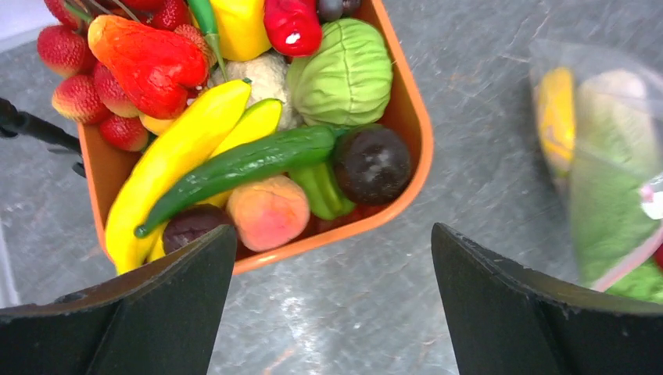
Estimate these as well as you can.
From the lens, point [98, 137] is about 28.7 centimeters away.
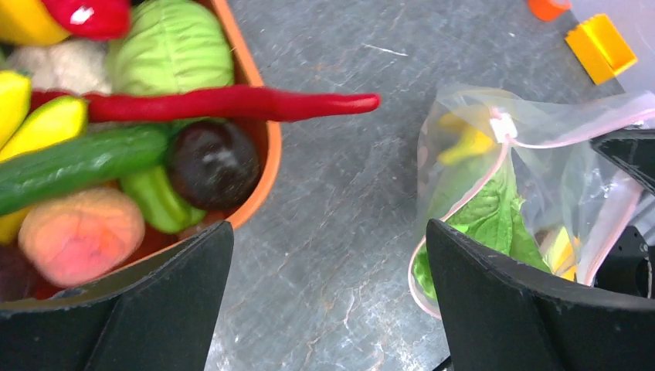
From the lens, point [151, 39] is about 21.4 centimeters away.
